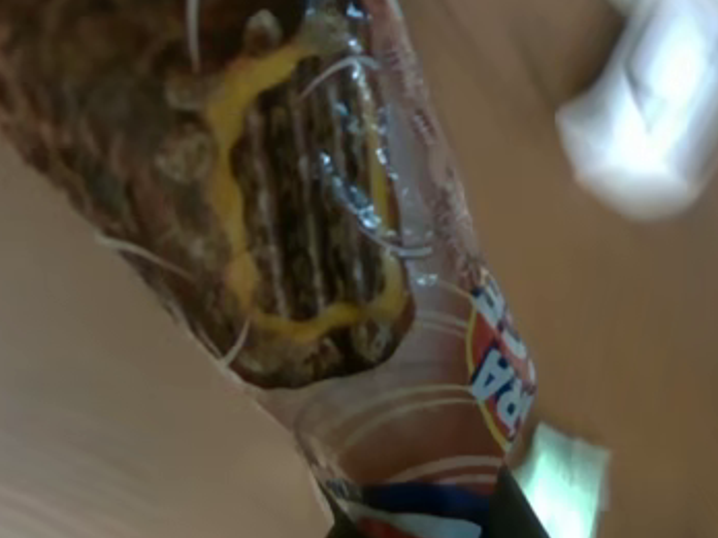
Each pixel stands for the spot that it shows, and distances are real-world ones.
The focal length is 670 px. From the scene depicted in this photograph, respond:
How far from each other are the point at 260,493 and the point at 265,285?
0.366 meters

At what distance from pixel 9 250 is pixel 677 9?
1.443 feet

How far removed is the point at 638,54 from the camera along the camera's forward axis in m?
0.450

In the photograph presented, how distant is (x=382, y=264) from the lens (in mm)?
70

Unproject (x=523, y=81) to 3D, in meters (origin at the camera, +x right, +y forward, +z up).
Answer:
(0.122, 0.484, 0.139)

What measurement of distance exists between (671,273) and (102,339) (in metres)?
0.440

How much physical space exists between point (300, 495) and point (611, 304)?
28.2cm

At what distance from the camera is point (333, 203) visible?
0.071 metres

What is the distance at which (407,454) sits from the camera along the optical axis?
2.62 inches

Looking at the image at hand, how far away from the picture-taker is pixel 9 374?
356 mm

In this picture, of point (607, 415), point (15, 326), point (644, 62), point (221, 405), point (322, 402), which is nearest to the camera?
point (322, 402)

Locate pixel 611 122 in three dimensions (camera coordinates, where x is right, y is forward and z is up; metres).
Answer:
(0.174, 0.445, 0.101)

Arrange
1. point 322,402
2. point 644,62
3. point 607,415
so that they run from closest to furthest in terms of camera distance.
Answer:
point 322,402 < point 644,62 < point 607,415

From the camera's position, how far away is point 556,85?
1.630ft

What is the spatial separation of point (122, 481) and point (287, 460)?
0.092 m

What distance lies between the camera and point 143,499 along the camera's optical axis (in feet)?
1.254

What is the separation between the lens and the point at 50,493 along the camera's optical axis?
36.4 cm

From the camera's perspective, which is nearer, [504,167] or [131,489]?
[131,489]

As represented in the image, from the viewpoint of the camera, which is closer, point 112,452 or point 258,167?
point 258,167

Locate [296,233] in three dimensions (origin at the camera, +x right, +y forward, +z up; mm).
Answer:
(-6, 70, 4)

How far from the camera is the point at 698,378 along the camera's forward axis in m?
0.560

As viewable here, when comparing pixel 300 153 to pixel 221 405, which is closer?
pixel 300 153

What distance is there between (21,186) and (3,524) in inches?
6.72
